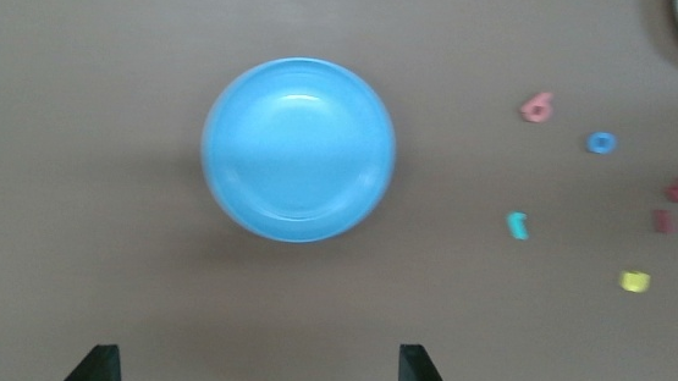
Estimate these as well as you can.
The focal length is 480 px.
**Question:** Which way to the blue plate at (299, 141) from the tool tip, left or right?
**Answer:** right

**Question:** Determine the axial distance between the fingertips and the blue plate. Use mm. Leave out the unit.
**Answer:** 357

**Question:** How far should the fingers shift up or down, in the wrist frame, to be in line with the blue plate? Use mm. Leave out the unit. Count up as positive.
**Answer:** 69

